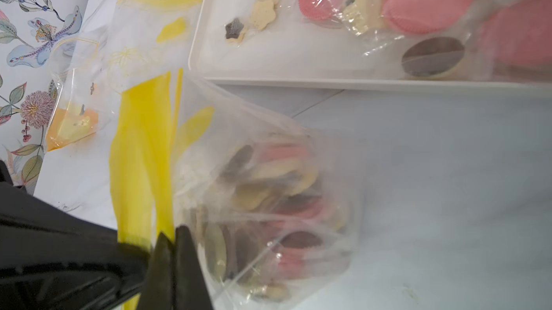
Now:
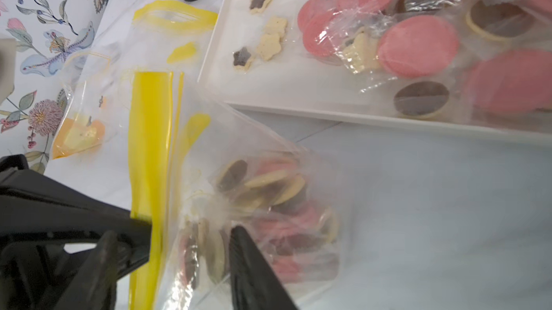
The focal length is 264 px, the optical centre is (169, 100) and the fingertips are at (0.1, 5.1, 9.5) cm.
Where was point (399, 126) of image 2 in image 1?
[409, 89]
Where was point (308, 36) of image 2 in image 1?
out of view
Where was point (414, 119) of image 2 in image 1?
[426, 80]
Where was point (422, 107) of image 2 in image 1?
[434, 66]
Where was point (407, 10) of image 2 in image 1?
out of view
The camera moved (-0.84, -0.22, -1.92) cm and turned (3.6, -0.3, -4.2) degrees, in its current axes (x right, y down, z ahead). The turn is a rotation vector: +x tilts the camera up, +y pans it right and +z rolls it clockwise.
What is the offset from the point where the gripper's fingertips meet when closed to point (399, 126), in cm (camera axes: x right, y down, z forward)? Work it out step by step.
Same point in image 1: (409, 89)
Lens distortion: small, but non-square pixels can throw off triangulation
Depth by eye ≈ 20.3 cm
Right of the camera = (x − centre x) × depth ÷ focal length = (399 − 169) × 20.3 ÷ 264 = 17.7 cm
Down from the camera = (y − centre y) × depth ÷ focal length = (126 − 100) × 20.3 ÷ 264 = 2.0 cm
From the fingertips = (right, down, depth) − fingertips = (17.7, 2.0, 20.3) − (0.1, 5.1, 9.5) = (17.6, -3.1, 10.8) cm
Between the fingers? no
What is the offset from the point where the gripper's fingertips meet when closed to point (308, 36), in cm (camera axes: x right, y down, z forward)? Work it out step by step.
Same point in image 1: out of view, so can't triangulate
Depth by eye ≈ 27.2 cm
Right of the camera ≈ 14.3 cm
Down from the camera ≈ -6.2 cm
From the fingertips = (right, down, depth) − fingertips = (14.3, -6.2, 27.2) − (0.1, 5.1, 9.5) = (14.2, -11.3, 17.7) cm
Between the fingers? no
